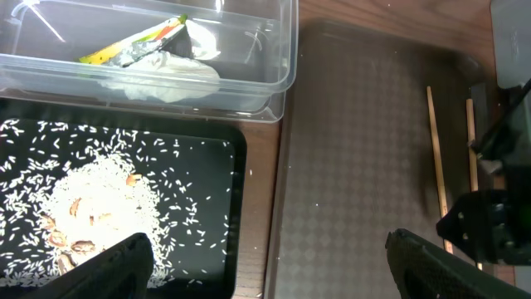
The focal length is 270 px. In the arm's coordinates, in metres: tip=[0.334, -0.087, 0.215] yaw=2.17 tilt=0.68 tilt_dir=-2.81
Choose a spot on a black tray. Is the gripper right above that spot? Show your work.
Black tray: pixel (212, 163)
Spot straight below the gripper: (226, 215)
Offset right in the picture ≈ -0.017 m
Offset up in the picture ≈ 0.060 m
Picture right, in the arm's axes = (cos(yaw), sin(yaw)) = (cos(2.17), sin(2.17)) = (-0.564, 0.826)
Picture up, in the arm's axes = (-sin(yaw), cos(yaw)) = (-0.826, -0.564)
Move = offset right · picture right + offset up · picture up = -0.017 · (-0.564, 0.826) + 0.060 · (-0.826, -0.564) = (-0.040, -0.048) m
Goal = tip + move = (0.334, -0.087) + (-0.040, -0.048) = (0.294, -0.135) m
Distance to move = √((-0.040)² + (-0.048)²) = 0.062 m
Lined up (within 0.02 m)? 0.062 ≥ 0.02, so no
